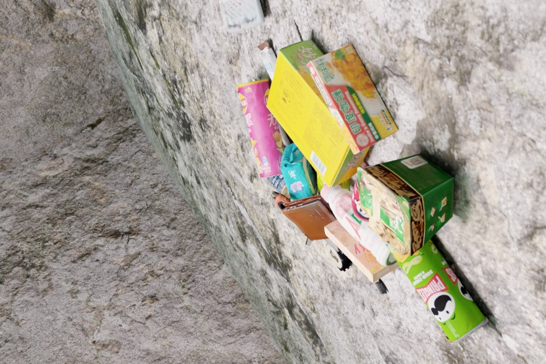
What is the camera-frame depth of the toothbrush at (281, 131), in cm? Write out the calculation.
Edges: (261, 79), (285, 145)
Actual size across the view: about 16.1 cm
Size in pixels = sqrt((285 - 261)^2 + (145 - 79)^2) = 70 px
Focal length: about 570 px
Distance = focal length * actual size / size in pixels = 570 * 16.1 / 70 = 131.1 cm
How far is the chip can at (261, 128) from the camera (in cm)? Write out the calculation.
Edges: (252, 81), (277, 175)
Actual size across the view: about 21.5 cm
Size in pixels = sqrt((277 - 252)^2 + (175 - 81)^2) = 97 px
Distance = focal length * actual size / size in pixels = 570 * 21.5 / 97 = 126.3 cm
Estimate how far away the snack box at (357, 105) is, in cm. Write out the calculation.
Edges: (327, 53), (376, 142)
Actual size across the view: about 15.6 cm
Size in pixels = sqrt((376 - 327)^2 + (142 - 53)^2) = 102 px
Distance = focal length * actual size / size in pixels = 570 * 15.6 / 102 = 87.2 cm
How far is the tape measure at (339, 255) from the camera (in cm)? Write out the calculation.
Edges: (326, 242), (350, 267)
Actual size across the view: about 8.0 cm
Size in pixels = sqrt((350 - 326)^2 + (267 - 242)^2) = 35 px
Distance = focal length * actual size / size in pixels = 570 * 8.0 / 35 = 130.3 cm
